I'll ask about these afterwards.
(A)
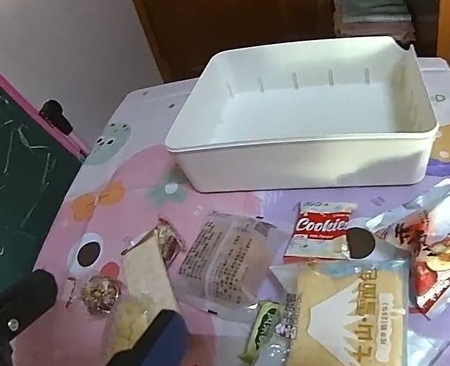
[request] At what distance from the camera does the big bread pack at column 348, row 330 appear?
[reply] 10.0 in.
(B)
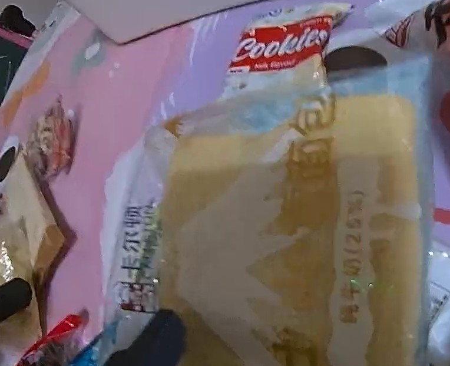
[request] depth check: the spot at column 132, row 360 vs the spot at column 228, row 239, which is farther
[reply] The spot at column 228, row 239.
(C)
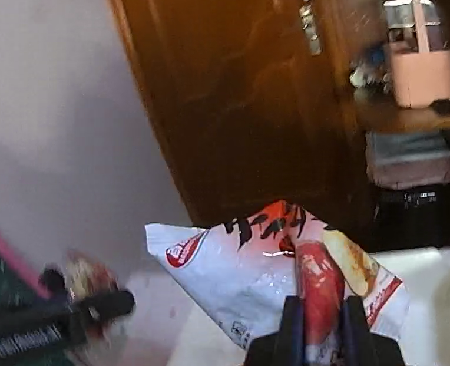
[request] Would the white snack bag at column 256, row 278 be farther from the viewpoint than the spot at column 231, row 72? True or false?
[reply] False.
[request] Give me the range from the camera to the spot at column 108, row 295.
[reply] 8.1 in.
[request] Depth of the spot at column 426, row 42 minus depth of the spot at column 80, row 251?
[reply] -17.1 in.
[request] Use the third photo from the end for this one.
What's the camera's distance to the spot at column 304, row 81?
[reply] 22.6 in.
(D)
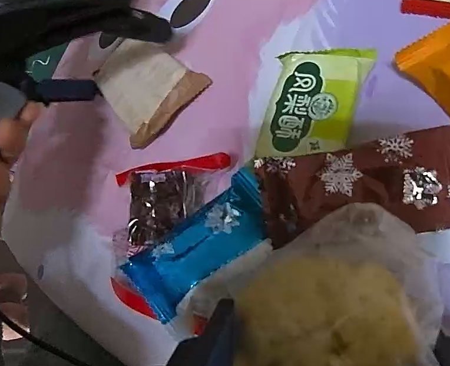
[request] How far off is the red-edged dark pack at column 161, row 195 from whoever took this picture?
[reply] 7.3 in.
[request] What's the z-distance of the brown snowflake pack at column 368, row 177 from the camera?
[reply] 4.7 in.
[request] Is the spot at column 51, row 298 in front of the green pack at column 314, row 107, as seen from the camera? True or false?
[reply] False.
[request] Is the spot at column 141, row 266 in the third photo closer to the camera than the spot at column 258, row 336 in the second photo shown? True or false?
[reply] False.
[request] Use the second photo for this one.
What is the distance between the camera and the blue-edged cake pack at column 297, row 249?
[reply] 3.9 in.
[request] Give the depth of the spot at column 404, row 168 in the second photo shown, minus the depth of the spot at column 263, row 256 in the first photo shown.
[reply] -10.2 in.
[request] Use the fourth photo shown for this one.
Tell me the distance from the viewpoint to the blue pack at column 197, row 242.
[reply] 5.9 in.
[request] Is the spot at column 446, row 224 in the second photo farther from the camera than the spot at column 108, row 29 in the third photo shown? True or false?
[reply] False.
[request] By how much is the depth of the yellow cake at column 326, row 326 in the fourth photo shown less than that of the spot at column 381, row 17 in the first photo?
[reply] 40.9 in.
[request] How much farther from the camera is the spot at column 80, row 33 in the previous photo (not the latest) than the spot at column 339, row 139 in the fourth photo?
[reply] 44.4 in.
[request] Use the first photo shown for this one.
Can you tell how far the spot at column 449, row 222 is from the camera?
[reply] 10.9 in.
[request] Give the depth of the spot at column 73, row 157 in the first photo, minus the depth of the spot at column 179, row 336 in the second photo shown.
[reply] 29.7 in.
